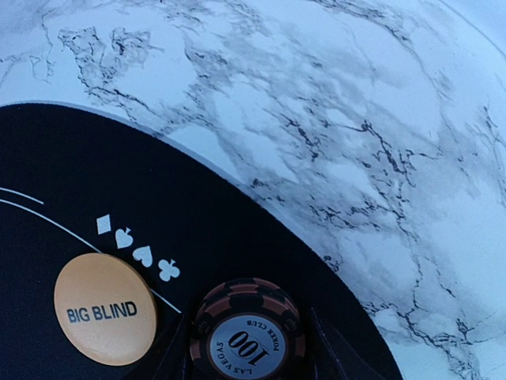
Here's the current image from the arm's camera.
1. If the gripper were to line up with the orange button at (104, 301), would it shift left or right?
left
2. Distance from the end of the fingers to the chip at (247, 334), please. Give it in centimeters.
1.3 cm
